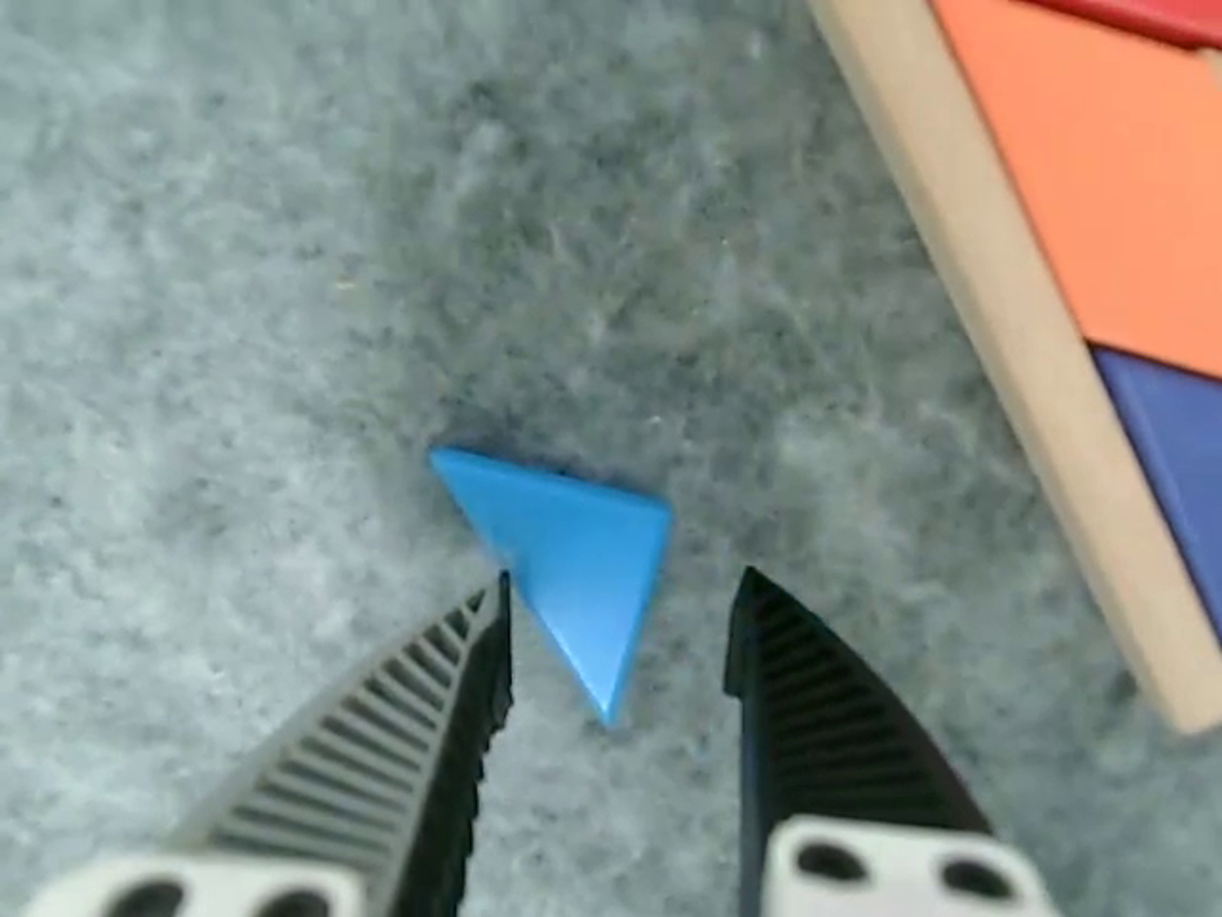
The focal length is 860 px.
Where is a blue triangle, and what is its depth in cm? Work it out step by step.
Location: (569, 562)
Opposite edges: (520, 588), (655, 498)
Size in pixels = sqrt((655 - 520)^2 + (588 - 498)^2) = 162 px
Actual size: about 2.3 cm
Depth = focal length * actual size / size in pixels = 860 * 2.3 / 162 = 12.2 cm
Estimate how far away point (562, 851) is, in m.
0.143
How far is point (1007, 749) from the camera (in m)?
0.136
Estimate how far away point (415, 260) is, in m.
0.116
